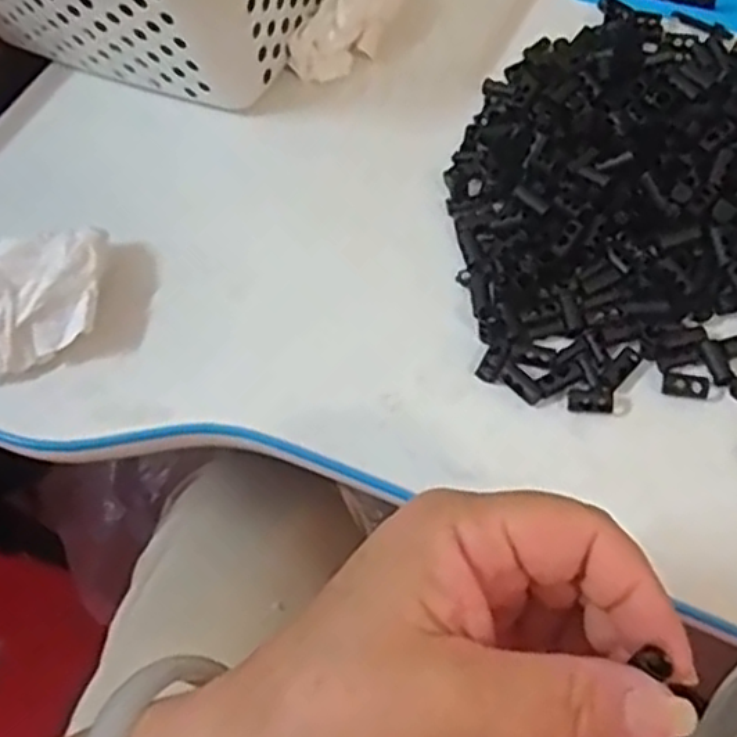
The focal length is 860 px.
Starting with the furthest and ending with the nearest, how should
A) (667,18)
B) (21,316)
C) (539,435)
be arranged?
(667,18), (21,316), (539,435)

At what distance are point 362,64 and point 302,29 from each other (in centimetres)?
3.5

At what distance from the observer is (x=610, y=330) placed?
0.346 metres

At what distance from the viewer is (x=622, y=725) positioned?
19.9 centimetres

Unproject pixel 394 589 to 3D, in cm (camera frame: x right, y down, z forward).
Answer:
(0.7, 5.4, 21.3)

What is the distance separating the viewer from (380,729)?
19.8 centimetres

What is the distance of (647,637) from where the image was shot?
0.211 meters

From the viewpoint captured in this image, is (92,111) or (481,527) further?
(92,111)

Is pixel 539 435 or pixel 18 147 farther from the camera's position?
pixel 18 147

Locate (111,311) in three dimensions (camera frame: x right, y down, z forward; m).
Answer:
(-0.116, -0.027, 0.399)

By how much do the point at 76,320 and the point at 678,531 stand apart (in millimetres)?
263

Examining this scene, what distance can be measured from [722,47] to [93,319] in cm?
33.3

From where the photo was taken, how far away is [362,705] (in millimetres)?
200

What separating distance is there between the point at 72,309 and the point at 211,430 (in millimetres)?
81

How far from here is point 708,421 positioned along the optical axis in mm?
327

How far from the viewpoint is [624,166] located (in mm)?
369

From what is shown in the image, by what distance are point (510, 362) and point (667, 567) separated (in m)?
0.099

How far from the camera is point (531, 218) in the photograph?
370 millimetres

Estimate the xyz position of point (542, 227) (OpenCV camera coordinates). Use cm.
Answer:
(7.6, -6.2, 36.7)

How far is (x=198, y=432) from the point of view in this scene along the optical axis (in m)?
0.370

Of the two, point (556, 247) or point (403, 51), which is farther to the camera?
point (403, 51)

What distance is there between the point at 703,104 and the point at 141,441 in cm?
29.4

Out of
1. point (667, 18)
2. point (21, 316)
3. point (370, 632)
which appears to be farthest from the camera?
point (667, 18)
